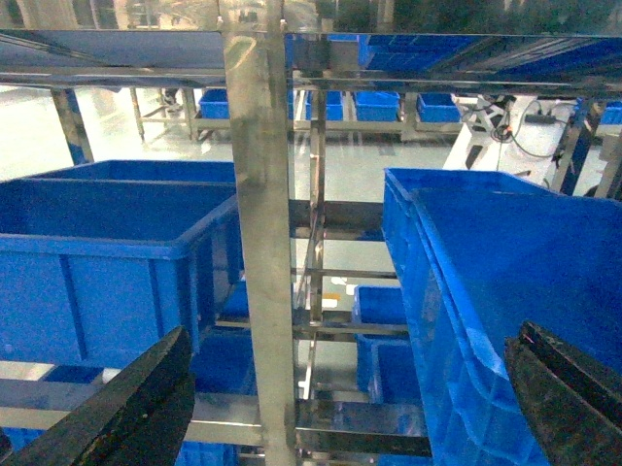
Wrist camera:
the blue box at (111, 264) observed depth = 430 mm
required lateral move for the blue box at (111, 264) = left
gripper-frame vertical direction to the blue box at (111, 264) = down
